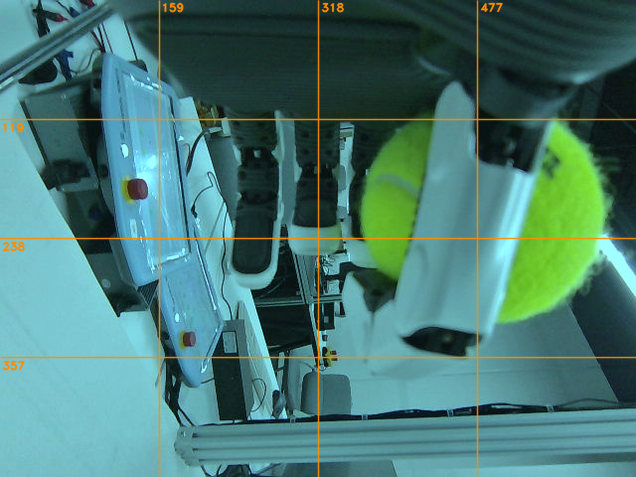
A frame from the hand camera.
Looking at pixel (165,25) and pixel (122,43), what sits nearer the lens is pixel (165,25).
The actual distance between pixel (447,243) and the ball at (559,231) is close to 0.032 m.
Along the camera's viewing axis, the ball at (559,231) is 0.098 m out.
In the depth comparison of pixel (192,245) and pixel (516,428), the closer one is pixel (516,428).
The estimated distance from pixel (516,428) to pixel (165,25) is 0.680 m.
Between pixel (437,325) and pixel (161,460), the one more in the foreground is pixel (437,325).
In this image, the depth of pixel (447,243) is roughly 0.082 m.
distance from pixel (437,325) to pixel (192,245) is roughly 0.732 m
